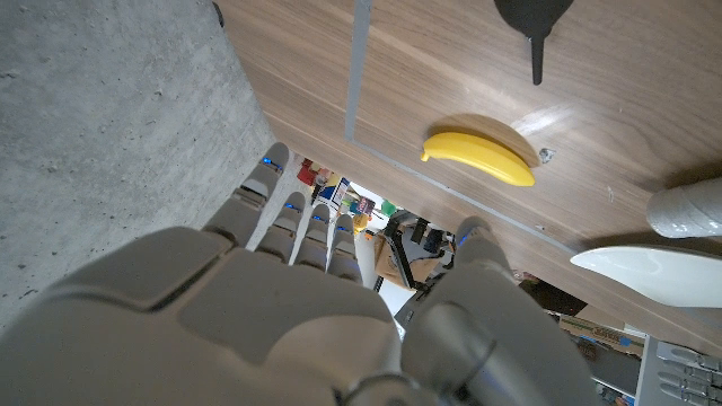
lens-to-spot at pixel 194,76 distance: 38.6 cm
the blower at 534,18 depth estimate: 15.8 cm
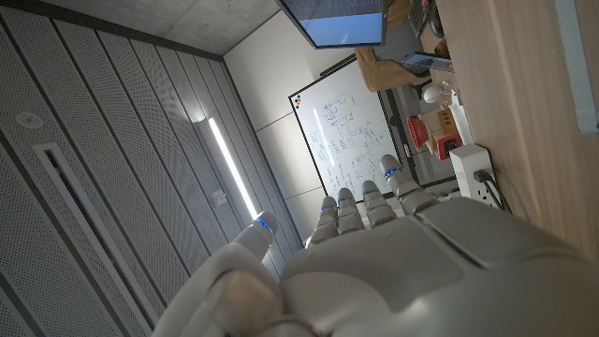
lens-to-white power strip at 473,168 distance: 39.2 cm
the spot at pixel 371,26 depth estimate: 86.3 cm
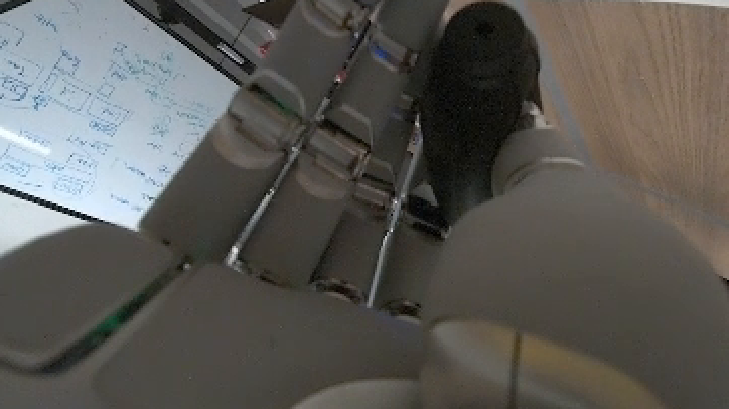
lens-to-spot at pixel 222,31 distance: 204.1 cm
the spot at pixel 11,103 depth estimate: 167.2 cm
